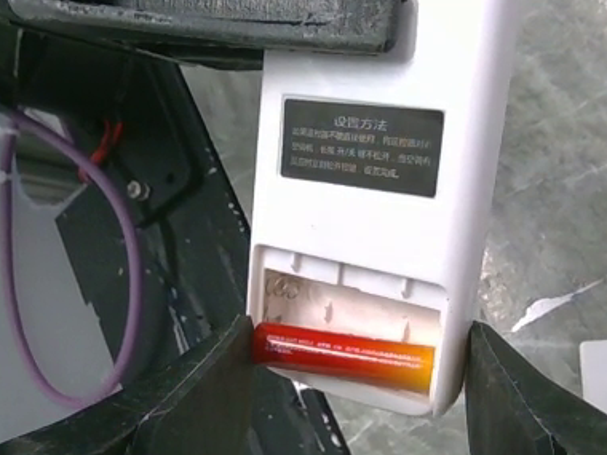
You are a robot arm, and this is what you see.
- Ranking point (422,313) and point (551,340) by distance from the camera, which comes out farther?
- point (551,340)
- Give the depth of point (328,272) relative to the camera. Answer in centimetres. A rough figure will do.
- about 14 cm
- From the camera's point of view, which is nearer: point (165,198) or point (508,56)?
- point (508,56)
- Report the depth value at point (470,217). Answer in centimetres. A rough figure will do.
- about 12 cm
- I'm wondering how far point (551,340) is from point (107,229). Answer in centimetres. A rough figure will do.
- about 27 cm
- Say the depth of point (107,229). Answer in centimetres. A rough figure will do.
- about 40 cm
